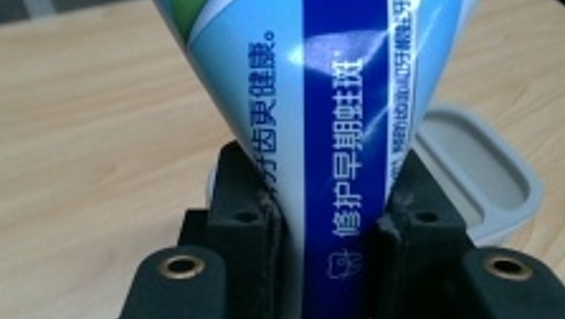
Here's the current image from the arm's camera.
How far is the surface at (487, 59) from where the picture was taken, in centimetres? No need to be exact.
about 52 cm

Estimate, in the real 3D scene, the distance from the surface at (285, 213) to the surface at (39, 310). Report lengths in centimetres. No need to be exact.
about 26 cm

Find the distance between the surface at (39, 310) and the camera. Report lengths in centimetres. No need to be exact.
about 29 cm

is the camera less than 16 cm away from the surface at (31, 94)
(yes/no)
no

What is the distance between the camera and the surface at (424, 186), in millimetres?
about 90 mm

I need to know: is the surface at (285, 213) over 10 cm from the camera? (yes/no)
no

